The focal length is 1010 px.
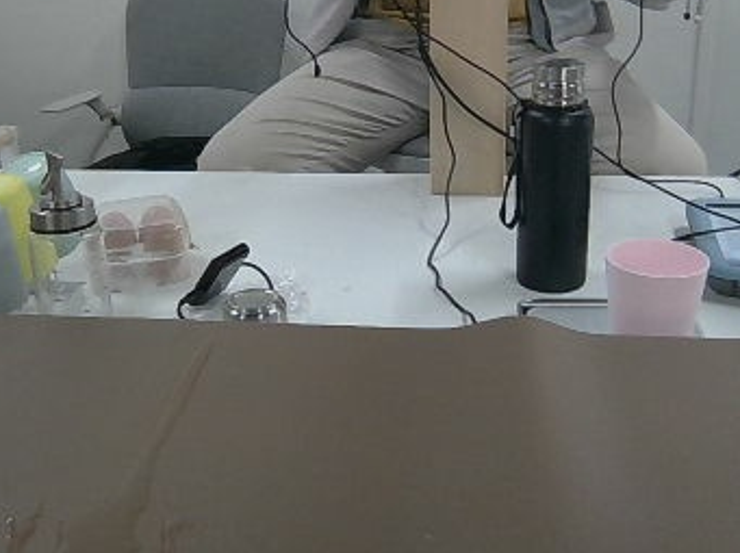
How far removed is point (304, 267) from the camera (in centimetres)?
108.1

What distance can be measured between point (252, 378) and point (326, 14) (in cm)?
110.8

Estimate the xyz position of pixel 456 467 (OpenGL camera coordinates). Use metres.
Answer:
(0.047, -0.103, -0.555)

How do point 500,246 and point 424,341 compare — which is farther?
point 500,246

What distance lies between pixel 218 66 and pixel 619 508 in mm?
2079

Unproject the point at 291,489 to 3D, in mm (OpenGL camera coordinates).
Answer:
(-41, -112, -540)

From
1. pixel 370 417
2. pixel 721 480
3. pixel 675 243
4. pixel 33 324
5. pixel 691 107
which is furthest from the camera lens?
pixel 691 107

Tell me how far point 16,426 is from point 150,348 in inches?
4.56

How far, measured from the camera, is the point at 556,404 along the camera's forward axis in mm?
611

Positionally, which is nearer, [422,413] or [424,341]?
[422,413]

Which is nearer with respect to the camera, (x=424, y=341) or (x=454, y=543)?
(x=454, y=543)

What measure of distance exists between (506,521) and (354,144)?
3.577 feet

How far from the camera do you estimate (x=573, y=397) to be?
2.029ft

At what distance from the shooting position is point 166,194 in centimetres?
133.0

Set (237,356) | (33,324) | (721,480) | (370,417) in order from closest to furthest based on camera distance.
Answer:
(721,480)
(370,417)
(237,356)
(33,324)

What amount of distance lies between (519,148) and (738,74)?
171.4cm

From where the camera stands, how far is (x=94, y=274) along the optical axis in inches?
31.38

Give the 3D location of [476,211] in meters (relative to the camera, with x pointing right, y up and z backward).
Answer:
(0.130, 0.080, -1.236)

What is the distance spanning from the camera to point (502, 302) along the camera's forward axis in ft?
3.245

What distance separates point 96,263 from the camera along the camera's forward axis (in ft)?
2.624

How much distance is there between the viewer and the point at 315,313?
0.978 meters

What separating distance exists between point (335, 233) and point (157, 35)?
1.463m

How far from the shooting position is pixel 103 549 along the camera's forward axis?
498 millimetres
